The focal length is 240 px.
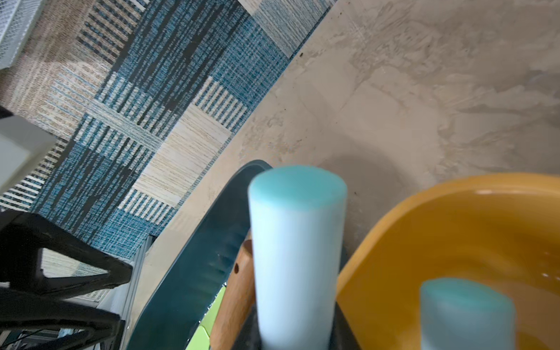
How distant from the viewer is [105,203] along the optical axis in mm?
617

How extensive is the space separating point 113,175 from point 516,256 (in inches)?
27.47

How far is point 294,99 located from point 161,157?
372mm

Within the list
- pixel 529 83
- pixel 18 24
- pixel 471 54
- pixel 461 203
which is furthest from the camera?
pixel 18 24

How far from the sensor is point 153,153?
586mm

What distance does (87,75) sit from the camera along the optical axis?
488 mm

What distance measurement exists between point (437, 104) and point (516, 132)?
0.201 ft

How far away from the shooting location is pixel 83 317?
14.6 centimetres

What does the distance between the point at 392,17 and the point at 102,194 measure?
68.4 cm

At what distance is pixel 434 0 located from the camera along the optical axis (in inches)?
10.00

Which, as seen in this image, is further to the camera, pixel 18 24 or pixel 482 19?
pixel 18 24

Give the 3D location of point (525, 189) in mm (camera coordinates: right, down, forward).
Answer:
(81, 5, 75)

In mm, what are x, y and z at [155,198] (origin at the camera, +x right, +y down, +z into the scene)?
(-322, 59, 642)

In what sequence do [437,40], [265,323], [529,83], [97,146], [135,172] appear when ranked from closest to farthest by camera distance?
[265,323]
[529,83]
[437,40]
[97,146]
[135,172]

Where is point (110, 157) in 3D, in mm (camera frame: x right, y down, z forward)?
(-383, -35, 569)

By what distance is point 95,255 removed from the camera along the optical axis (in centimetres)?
19.0

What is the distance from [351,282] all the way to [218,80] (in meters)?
0.53

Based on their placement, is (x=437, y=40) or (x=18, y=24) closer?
(x=437, y=40)

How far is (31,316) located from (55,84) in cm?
51.4

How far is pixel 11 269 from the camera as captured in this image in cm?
17.2

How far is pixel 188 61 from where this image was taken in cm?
51.5

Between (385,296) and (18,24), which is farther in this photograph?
(18,24)

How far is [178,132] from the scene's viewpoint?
0.58 m
